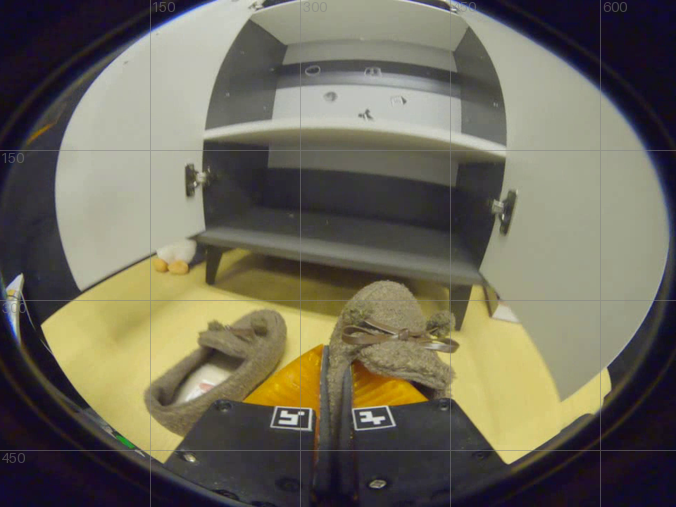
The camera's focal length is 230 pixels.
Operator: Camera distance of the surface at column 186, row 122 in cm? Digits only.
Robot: 23.5
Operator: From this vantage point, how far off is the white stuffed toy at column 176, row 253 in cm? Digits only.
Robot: 41.8
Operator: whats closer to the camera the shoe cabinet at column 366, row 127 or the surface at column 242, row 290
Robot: shoe cabinet at column 366, row 127
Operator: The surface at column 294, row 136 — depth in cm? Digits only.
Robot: 34.6
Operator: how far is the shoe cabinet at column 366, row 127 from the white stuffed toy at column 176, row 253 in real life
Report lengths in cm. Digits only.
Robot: 47.6
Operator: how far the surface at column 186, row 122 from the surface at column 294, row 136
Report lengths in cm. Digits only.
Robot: 19.8
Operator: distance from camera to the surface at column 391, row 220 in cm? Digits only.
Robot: 51.1
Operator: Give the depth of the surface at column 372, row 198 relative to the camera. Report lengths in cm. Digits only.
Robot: 52.8
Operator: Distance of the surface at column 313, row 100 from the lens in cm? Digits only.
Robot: 45.2
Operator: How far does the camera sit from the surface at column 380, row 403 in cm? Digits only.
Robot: 7.3
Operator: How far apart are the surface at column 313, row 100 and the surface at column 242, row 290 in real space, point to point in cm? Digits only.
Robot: 54.6
